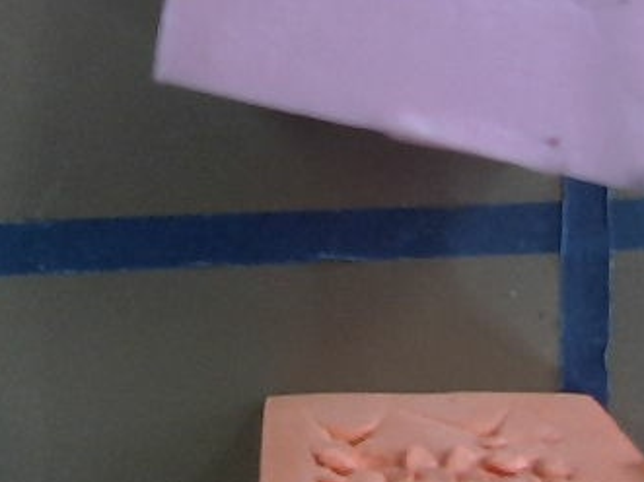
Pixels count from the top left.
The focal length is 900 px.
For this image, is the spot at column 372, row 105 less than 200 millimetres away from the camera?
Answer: Yes
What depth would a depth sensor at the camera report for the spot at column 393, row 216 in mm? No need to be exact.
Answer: 164 millimetres
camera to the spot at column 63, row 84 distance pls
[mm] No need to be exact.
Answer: 156 millimetres
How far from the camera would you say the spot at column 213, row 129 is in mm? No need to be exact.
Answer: 159 millimetres
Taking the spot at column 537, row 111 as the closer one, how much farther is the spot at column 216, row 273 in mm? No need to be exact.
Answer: 62 millimetres
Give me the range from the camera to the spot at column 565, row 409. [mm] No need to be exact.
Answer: 156 millimetres
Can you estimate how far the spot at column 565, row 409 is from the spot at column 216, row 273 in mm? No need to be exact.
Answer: 65 millimetres
